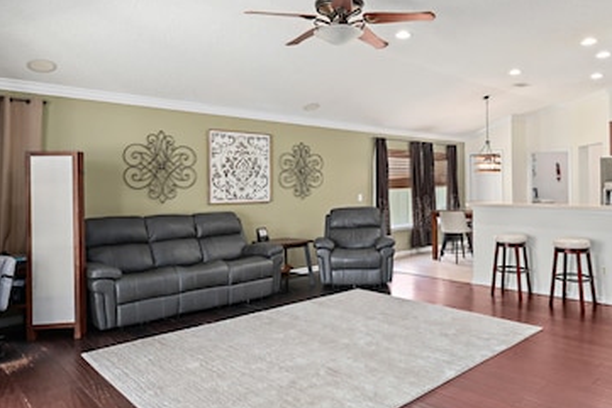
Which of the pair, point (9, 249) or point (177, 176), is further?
point (177, 176)

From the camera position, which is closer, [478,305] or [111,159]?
[478,305]

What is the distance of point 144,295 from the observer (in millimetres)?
4593

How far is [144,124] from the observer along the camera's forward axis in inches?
228

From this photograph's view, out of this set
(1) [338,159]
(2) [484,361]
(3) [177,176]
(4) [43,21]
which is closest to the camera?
(2) [484,361]

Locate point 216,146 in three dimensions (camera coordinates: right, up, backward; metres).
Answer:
(-1.22, 0.81, -6.37)

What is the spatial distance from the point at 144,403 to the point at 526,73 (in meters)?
5.80

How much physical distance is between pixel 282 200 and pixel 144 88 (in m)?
2.58

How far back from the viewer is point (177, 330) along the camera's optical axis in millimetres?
4310

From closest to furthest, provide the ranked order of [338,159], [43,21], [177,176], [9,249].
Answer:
[43,21] → [9,249] → [177,176] → [338,159]

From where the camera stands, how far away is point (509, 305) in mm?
4705

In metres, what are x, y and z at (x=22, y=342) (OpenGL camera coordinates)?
(-2.51, -1.25, -4.24)

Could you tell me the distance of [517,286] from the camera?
5.25 metres

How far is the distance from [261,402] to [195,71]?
12.6 ft

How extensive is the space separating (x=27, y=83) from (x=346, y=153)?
4.70 m

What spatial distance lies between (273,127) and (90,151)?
2.58 m

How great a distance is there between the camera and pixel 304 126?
7.29 m

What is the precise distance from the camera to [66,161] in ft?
14.5

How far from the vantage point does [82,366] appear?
3543mm

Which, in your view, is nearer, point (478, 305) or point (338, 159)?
point (478, 305)

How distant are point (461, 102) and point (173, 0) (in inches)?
202

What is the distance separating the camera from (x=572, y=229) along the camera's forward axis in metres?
4.88

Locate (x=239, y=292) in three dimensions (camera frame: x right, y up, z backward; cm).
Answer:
(-74, -103, -525)
